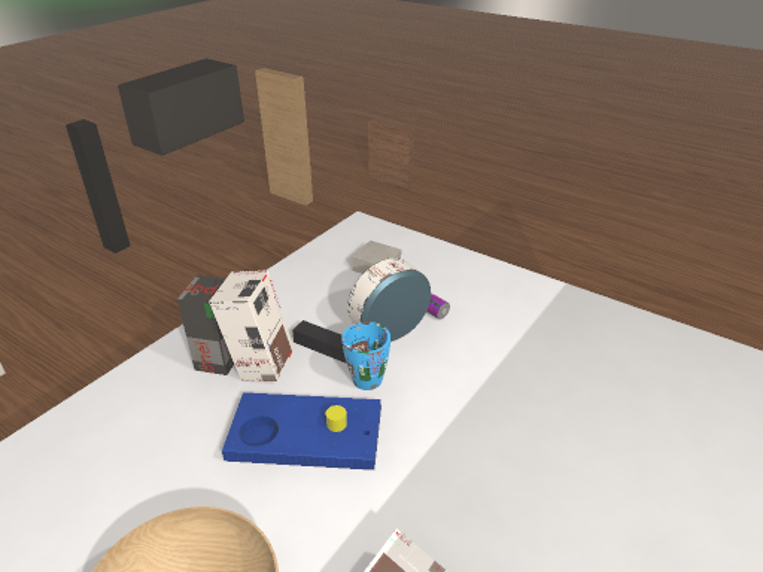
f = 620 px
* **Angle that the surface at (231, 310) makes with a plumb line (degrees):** 0
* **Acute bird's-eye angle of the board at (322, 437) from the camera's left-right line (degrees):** 5
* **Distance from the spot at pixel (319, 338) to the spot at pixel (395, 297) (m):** 0.089
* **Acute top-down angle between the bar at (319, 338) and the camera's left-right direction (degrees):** 30
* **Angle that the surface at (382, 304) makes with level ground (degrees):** 89
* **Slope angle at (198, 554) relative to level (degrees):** 44
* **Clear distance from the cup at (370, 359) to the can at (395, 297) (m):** 0.014
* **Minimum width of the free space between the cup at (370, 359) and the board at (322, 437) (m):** 0.020
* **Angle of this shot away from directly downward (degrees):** 55
